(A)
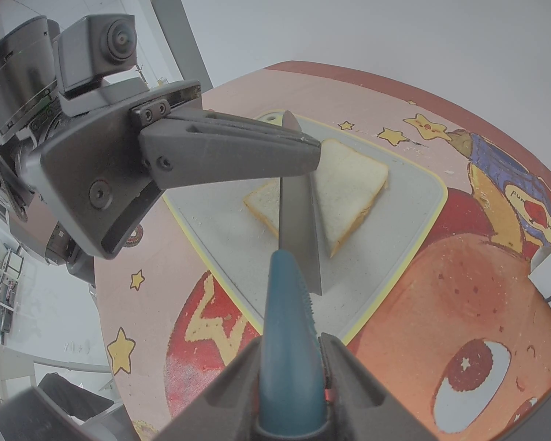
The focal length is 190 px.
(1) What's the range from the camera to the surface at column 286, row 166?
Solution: ~3.2 inches
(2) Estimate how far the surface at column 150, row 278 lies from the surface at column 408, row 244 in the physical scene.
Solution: ~8.5 inches
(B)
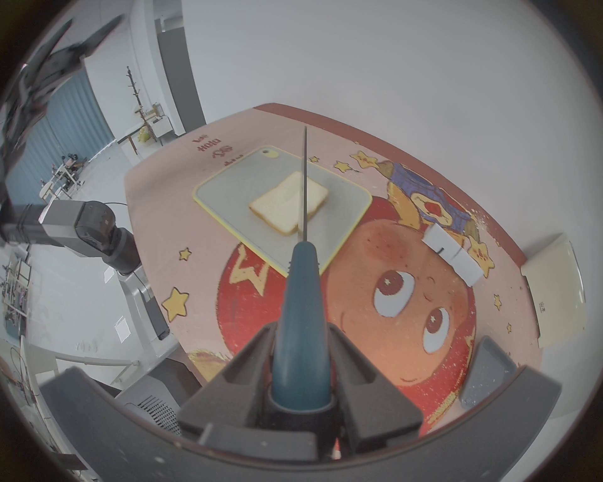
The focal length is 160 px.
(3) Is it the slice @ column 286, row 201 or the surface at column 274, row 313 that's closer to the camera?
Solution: the surface at column 274, row 313
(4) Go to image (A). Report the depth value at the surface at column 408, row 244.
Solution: ~4.6 inches
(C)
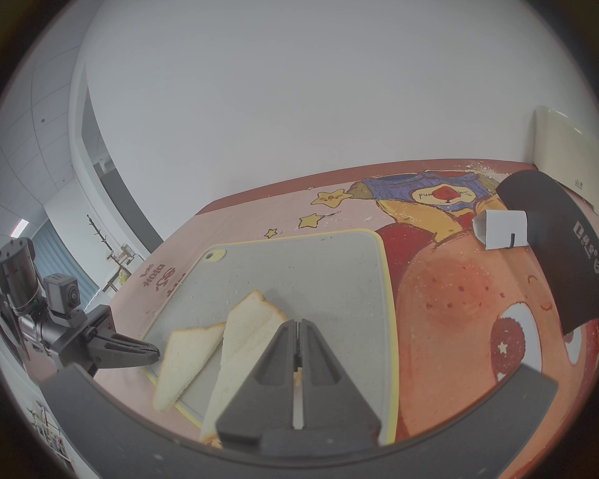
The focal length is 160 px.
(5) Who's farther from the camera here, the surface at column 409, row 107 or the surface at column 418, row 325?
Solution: the surface at column 409, row 107
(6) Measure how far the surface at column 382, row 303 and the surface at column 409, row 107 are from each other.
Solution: ~15.0 inches
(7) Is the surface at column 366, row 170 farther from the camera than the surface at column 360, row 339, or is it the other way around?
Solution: the surface at column 366, row 170
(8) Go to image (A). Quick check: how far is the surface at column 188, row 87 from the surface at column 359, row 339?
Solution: ~7.6 inches
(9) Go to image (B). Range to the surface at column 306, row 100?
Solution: ~17.9 inches
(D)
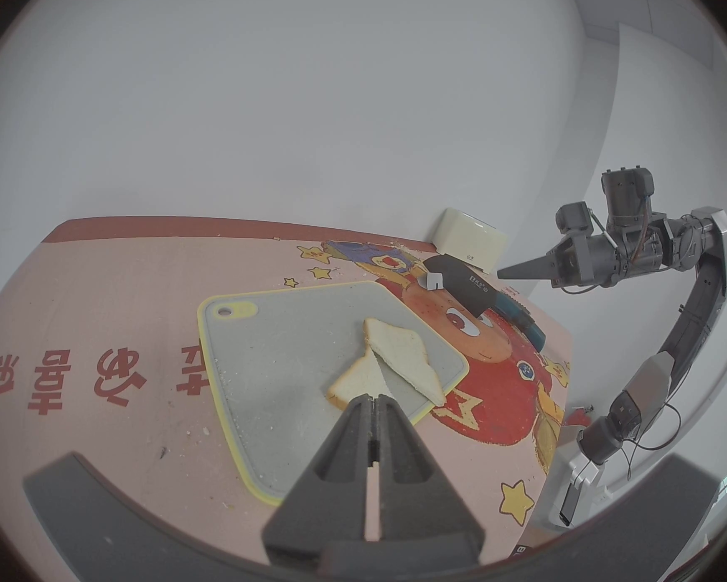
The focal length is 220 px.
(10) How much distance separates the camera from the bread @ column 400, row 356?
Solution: ~8.4 inches
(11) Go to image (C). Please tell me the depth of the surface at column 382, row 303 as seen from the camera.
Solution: ~3.9 inches
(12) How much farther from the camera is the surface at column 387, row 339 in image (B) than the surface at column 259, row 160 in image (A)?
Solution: 3.0 inches
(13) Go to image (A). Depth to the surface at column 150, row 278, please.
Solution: ~6.1 inches
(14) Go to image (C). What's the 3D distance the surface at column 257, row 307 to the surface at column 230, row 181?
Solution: ~19.8 inches
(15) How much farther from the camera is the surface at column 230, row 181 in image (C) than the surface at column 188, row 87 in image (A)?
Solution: 15.6 inches
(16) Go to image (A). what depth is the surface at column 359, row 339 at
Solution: ~3.7 inches
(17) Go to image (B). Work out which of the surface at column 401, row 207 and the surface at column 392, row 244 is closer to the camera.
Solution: the surface at column 392, row 244
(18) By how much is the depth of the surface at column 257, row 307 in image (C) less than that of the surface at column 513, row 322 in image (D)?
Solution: 8.6 inches
